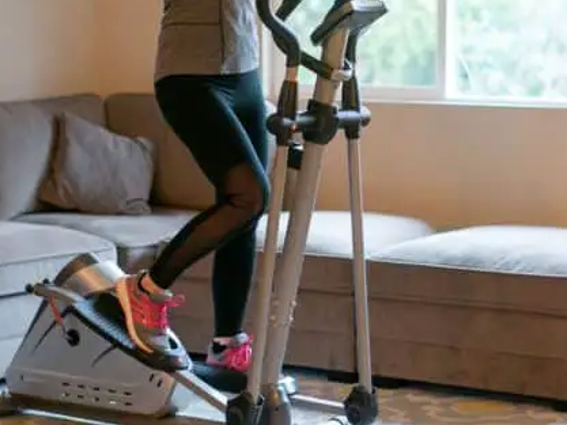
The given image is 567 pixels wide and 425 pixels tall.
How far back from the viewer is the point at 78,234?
606cm

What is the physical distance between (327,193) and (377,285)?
119 cm

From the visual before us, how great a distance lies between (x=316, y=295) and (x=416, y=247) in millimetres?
385

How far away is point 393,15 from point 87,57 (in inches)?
53.3

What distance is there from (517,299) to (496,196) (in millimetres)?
1065

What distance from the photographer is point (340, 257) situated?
581 centimetres

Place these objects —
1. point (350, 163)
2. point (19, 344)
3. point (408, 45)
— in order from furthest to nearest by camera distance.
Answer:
point (408, 45), point (19, 344), point (350, 163)

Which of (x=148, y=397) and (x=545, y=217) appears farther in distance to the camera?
(x=545, y=217)

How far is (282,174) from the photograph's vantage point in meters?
4.75

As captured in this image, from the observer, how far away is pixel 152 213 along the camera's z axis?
260 inches

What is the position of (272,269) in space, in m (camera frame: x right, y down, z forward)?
(-0.03, 0.15, 4.79)

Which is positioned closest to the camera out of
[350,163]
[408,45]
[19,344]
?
[350,163]

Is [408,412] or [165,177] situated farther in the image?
[165,177]

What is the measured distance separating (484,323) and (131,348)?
1.15 meters

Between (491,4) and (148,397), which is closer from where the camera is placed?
(148,397)

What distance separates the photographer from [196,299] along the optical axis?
6184 millimetres

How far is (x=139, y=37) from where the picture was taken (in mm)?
7337

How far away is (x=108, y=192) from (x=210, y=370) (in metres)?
1.54

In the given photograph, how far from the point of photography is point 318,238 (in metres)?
5.96

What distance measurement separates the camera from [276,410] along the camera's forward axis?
4.87m

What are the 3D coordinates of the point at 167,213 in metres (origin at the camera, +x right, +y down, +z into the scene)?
(-0.42, 0.01, 6.62)

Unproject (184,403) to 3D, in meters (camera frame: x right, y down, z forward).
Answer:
(-0.28, 0.54, 5.14)

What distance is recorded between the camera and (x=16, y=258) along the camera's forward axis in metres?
5.74
